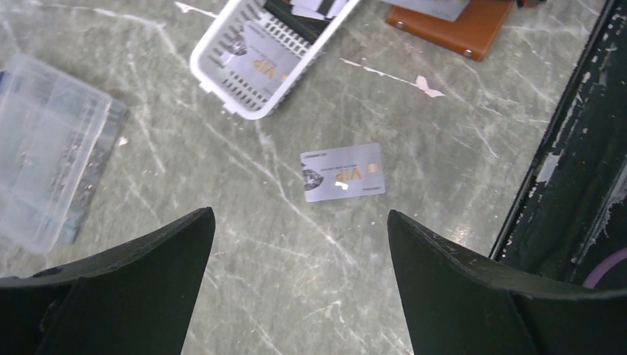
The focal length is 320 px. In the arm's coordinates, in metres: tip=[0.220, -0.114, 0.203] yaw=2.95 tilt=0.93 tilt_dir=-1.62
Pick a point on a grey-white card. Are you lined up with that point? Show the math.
Grey-white card: at (342, 170)
Going straight down, the gripper lands at: (341, 200)
Gap right in the image ≈ 0.001 m
Gap up in the image ≈ 0.033 m
Image right, in the arm's axes = (cos(yaw), sin(yaw)) = (cos(2.95), sin(2.95)) = (-0.982, 0.190)
Image up, in the arm's axes = (-sin(yaw), cos(yaw)) = (-0.190, -0.982)
Move = gap right × image right + gap up × image up = 0.001 × (-0.982, 0.190) + 0.033 × (-0.190, -0.982) = (-0.007, -0.032) m
Goal = tip + move = (0.220, -0.114) + (-0.007, -0.032) = (0.213, -0.146) m
Length of the move = √((-0.007)² + (-0.032)²) = 0.033 m
Lined up (within 0.02 m)? 0.033 ≥ 0.02, so no
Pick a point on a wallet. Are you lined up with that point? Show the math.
Wallet: at (464, 36)
Going straight down, the gripper lands at: (341, 200)
Gap right in the image ≈ 0.121 m
Gap up in the image ≈ 0.162 m
Image right, in the arm's axes = (cos(yaw), sin(yaw)) = (cos(2.95), sin(2.95)) = (-0.982, 0.190)
Image up, in the arm's axes = (-sin(yaw), cos(yaw)) = (-0.190, -0.982)
Move = gap right × image right + gap up × image up = 0.121 × (-0.982, 0.190) + 0.162 × (-0.190, -0.982) = (-0.150, -0.136) m
Goal = tip + move = (0.220, -0.114) + (-0.150, -0.136) = (0.070, -0.250) m
Length of the move = √((-0.150)² + (-0.136)²) = 0.202 m
Lined up (within 0.02 m)? 0.202 ≥ 0.02, so no
